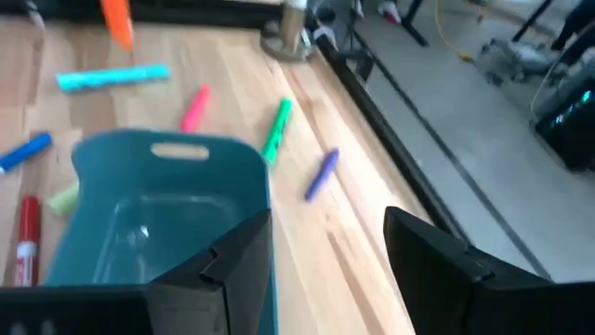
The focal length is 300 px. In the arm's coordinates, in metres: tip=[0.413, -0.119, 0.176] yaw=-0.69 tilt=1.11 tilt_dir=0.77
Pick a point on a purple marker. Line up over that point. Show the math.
Purple marker: at (331, 158)
Spot straight below the gripper: (283, 312)
Offset right in the image ~ 0.063 m
Offset up in the image ~ 0.205 m
Image right, in the arm's axes = (cos(yaw), sin(yaw)) = (cos(-0.69), sin(-0.69)) = (0.771, -0.637)
Image up, in the arm's axes = (-sin(yaw), cos(yaw)) = (0.637, 0.771)
Move = offset right * image right + offset up * image up = 0.063 * (0.771, -0.637) + 0.205 * (0.637, 0.771) = (0.179, 0.118) m
Target = tip + move = (0.413, -0.119) + (0.179, 0.118) = (0.592, -0.001) m
Length of the move = sqrt(0.179**2 + 0.118**2) = 0.214 m
Lined up to begin with (within 0.02 m)? 0.214 >= 0.02, so no
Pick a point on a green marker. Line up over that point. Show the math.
Green marker: at (284, 111)
Spot straight below the gripper: (283, 312)
Offset right in the image ~ -0.003 m
Offset up in the image ~ 0.269 m
Image right, in the arm's axes = (cos(yaw), sin(yaw)) = (cos(-0.69), sin(-0.69)) = (0.771, -0.637)
Image up, in the arm's axes = (-sin(yaw), cos(yaw)) = (0.637, 0.771)
Move = offset right * image right + offset up * image up = -0.003 * (0.771, -0.637) + 0.269 * (0.637, 0.771) = (0.169, 0.209) m
Target = tip + move = (0.413, -0.119) + (0.169, 0.209) = (0.582, 0.090) m
Length of the move = sqrt(0.169**2 + 0.209**2) = 0.269 m
Lined up to begin with (within 0.02 m)? 0.269 >= 0.02, so no
